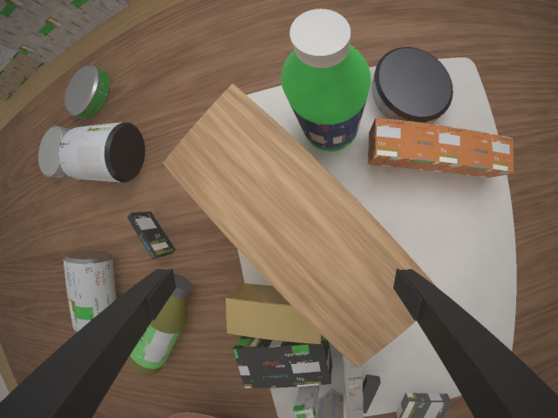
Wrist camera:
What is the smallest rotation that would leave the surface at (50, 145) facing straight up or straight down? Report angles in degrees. 0°.
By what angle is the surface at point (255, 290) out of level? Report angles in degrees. 90°.
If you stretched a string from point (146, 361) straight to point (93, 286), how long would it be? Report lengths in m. 0.117 m.
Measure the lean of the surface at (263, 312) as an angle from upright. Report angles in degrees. 90°.
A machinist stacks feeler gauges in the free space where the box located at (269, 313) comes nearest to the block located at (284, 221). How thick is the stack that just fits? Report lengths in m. 0.005 m.
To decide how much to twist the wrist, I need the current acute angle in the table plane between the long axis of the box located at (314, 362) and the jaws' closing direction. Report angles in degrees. 11°.
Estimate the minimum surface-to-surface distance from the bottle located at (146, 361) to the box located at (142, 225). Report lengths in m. 0.024 m.
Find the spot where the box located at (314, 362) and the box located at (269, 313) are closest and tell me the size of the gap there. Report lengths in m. 0.004 m.
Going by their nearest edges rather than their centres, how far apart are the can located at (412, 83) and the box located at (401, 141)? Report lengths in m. 0.008 m.
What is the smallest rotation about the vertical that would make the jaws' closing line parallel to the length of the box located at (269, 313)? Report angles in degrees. 1°.
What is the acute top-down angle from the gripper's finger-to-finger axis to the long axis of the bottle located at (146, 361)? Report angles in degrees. 59°.
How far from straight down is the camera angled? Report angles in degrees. 12°.
